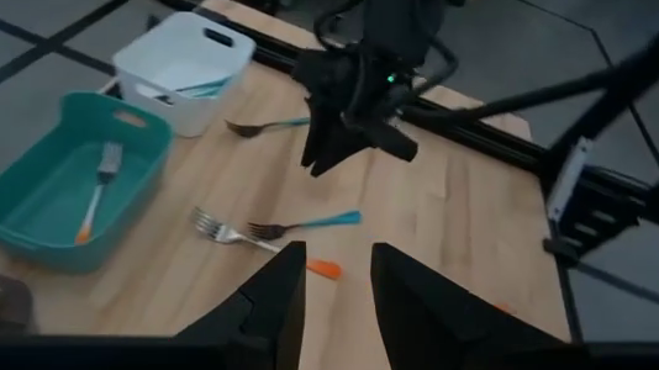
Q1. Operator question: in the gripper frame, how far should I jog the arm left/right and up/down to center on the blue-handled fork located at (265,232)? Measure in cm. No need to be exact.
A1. left by 7 / down by 17

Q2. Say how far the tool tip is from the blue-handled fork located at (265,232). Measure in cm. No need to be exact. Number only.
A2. 42

